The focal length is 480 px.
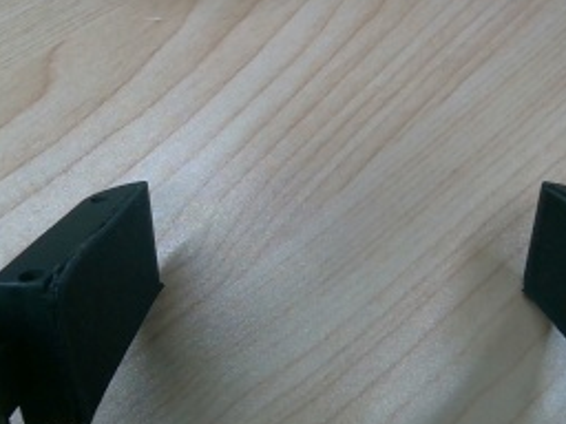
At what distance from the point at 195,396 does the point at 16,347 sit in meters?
0.041

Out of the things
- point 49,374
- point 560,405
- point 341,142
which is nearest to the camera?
point 49,374

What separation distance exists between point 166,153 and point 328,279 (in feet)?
0.165

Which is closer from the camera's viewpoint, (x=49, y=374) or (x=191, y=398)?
(x=49, y=374)

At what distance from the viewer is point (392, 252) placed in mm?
106

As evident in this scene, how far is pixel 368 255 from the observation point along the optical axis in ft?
0.347

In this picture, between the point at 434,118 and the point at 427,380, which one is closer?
the point at 427,380

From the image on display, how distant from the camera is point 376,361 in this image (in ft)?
0.318

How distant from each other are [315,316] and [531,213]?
5.6cm

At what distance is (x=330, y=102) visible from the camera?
0.123m

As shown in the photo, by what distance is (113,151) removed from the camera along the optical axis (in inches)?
4.70

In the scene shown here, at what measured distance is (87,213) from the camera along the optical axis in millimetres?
79

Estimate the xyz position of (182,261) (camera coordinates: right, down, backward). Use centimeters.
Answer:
(-2.2, 1.1, -10.7)

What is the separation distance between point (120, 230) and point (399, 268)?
0.193ft

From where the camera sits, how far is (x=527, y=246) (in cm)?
10.6

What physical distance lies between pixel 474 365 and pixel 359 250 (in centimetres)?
3.3

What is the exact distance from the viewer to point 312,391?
9.5 centimetres

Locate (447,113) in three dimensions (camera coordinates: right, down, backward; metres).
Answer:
(0.042, -0.025, -0.120)

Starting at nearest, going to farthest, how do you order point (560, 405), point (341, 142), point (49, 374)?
point (49, 374), point (560, 405), point (341, 142)

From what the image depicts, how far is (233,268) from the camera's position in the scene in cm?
10.6

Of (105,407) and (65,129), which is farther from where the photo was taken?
(65,129)

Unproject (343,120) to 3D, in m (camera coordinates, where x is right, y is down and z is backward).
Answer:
(0.016, -0.023, -0.120)

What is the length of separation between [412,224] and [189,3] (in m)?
0.090
